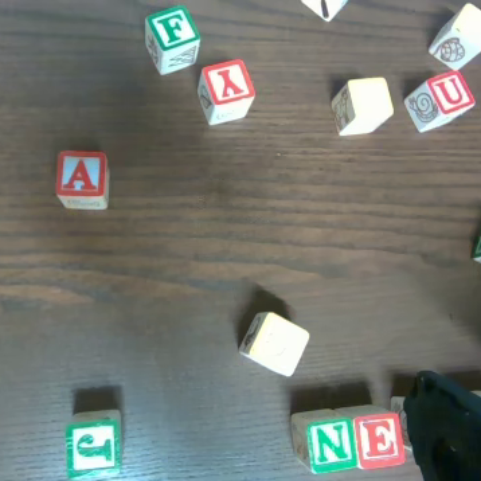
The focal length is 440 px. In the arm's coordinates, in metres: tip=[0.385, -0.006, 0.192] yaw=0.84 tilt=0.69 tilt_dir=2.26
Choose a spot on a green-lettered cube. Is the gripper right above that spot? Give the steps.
Green-lettered cube: at (96, 427)
Going straight down, the gripper lands at: (152, 359)
Gap right in the image ≈ -0.032 m
Gap up in the image ≈ -0.037 m
Image right, in the arm's axes = (cos(yaw), sin(yaw)) = (cos(0.84), sin(0.84)) = (0.667, 0.745)
Image up, in the arm's axes = (-sin(yaw), cos(yaw)) = (-0.745, 0.667)
Move = gap right × image right + gap up × image up = -0.032 × (0.667, 0.745) + (-0.037) × (-0.745, 0.667) = (0.006, -0.049) m
Target = tip + move = (0.385, -0.006) + (0.006, -0.049) = (0.391, -0.055) m
Distance to move = √(0.006² + (-0.049)²) = 0.049 m
Lined up (within 0.02 m)? 0.049 ≥ 0.02, so no
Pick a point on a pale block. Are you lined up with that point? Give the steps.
Pale block: at (364, 109)
Going straight down, the gripper lands at: (152, 359)
Gap right in the image ≈ 0.143 m
Gap up in the image ≈ 0.173 m
Image right, in the arm's axes = (cos(yaw), sin(yaw)) = (cos(0.84), sin(0.84)) = (0.667, 0.745)
Image up, in the arm's axes = (-sin(yaw), cos(yaw)) = (-0.745, 0.667)
Move = gap right × image right + gap up × image up = 0.143 × (0.667, 0.745) + 0.173 × (-0.745, 0.667) = (-0.034, 0.222) m
Target = tip + move = (0.385, -0.006) + (-0.034, 0.222) = (0.351, 0.216) m
Distance to move = √((-0.034)² + 0.222²) = 0.225 m
Lined up (within 0.02 m)? 0.225 ≥ 0.02, so no
